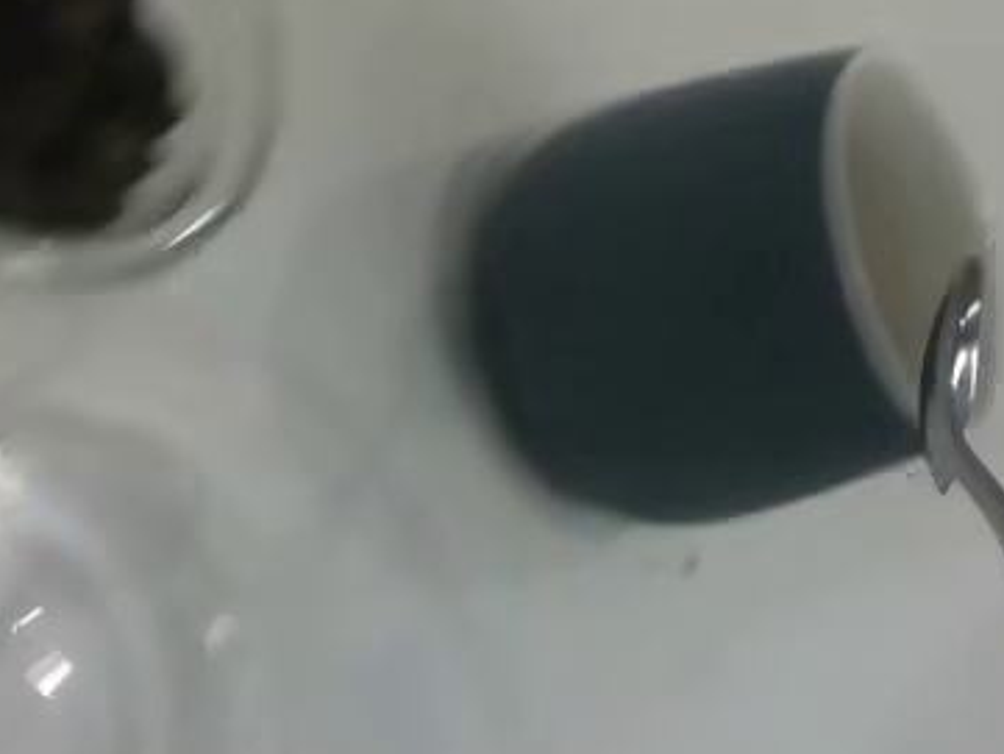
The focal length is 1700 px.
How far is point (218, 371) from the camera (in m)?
0.31
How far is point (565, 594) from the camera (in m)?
0.39
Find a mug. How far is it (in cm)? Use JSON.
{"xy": [713, 265], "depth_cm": 32.5}
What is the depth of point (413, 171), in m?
0.36
